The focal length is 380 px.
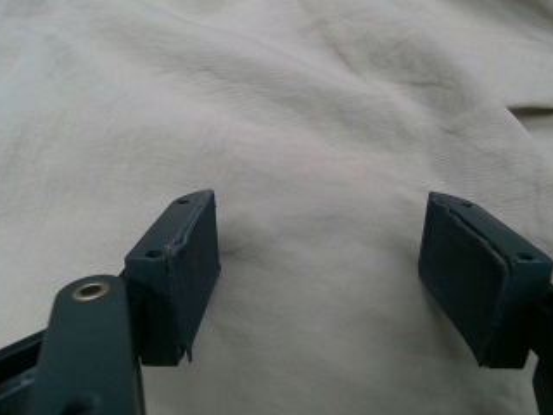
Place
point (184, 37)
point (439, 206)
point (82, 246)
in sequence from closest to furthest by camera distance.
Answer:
point (439, 206), point (82, 246), point (184, 37)

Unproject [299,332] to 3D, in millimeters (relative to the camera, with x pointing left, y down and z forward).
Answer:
(-7, 35, 104)

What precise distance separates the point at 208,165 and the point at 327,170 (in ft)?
0.130

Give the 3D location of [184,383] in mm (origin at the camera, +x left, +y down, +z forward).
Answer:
(22, 42, 91)

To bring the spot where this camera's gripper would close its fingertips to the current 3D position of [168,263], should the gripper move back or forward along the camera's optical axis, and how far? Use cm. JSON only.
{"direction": "back", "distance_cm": 4.5}

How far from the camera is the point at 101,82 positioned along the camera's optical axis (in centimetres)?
14.4

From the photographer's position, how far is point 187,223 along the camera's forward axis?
7.9 cm

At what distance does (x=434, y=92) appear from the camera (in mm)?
138

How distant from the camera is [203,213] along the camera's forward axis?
87 mm

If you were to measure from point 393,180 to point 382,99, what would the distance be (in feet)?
0.117

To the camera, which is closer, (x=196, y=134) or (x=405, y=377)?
(x=405, y=377)

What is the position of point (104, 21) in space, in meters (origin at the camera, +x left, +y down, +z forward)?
(0.073, -0.079, 0.161)

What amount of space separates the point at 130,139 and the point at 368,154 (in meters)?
0.082

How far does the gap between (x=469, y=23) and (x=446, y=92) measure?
0.150 feet

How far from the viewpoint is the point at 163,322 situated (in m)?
0.069

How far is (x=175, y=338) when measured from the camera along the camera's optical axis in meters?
0.070

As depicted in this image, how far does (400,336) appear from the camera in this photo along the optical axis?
104mm

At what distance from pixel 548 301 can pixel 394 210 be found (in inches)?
2.06

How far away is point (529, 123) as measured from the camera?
131mm

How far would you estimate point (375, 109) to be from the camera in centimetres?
13.5

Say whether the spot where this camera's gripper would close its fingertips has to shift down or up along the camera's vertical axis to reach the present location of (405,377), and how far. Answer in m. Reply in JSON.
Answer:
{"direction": "down", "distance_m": 0.040}

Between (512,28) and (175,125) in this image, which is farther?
(512,28)

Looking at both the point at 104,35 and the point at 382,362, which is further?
the point at 104,35

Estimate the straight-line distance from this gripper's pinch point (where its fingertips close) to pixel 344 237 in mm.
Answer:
9

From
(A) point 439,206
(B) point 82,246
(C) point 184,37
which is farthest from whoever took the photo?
(C) point 184,37

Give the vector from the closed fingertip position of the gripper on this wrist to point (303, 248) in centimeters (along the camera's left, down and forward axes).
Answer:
(0.5, 0.6, 0.2)
